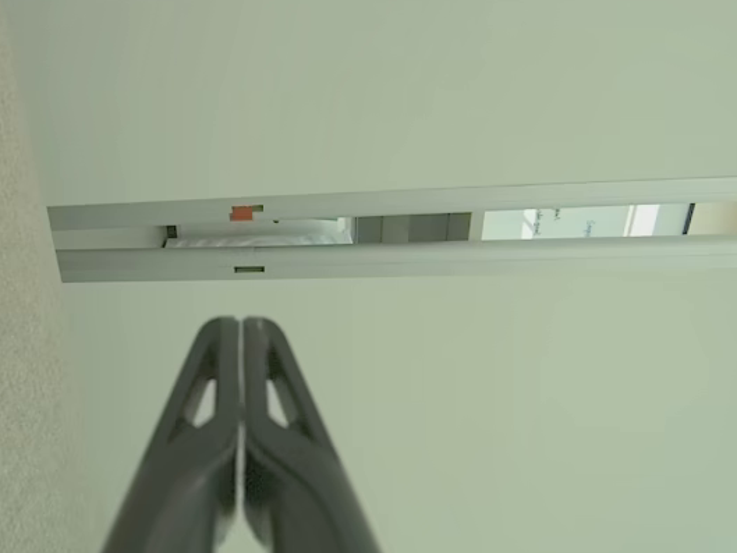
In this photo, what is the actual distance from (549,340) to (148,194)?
0.52m

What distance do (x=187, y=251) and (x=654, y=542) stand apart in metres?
0.86

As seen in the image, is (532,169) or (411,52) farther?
(532,169)

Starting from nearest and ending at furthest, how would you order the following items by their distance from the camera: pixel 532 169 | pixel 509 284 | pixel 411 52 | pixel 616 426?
1. pixel 411 52
2. pixel 532 169
3. pixel 509 284
4. pixel 616 426

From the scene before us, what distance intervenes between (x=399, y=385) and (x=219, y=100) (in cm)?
43.2

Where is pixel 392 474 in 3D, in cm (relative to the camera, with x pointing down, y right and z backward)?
(28.0, 3.3, -98.7)

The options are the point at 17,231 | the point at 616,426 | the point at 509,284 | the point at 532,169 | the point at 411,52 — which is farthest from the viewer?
the point at 616,426

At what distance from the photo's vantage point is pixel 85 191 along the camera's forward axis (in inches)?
27.70

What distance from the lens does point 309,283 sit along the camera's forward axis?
2.638ft

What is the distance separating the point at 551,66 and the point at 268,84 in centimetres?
27.0

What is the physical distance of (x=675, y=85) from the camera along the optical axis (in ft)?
2.44

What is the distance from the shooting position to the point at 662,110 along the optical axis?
75.3 cm

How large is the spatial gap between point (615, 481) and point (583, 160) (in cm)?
51.8

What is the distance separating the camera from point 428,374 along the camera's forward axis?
2.959ft

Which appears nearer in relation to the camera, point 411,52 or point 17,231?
point 17,231

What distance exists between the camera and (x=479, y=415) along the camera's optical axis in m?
0.95

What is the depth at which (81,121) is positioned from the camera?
66.4 centimetres

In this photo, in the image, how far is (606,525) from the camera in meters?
1.10

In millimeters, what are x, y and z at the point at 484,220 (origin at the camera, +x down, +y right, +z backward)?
(-64, 130, -842)

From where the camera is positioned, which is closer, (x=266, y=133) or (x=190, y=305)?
(x=266, y=133)

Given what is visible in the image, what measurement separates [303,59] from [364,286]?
276 millimetres

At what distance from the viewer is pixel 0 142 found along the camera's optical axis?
33.7cm

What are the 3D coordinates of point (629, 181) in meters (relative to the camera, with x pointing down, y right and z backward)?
(-0.097, 0.263, -0.779)
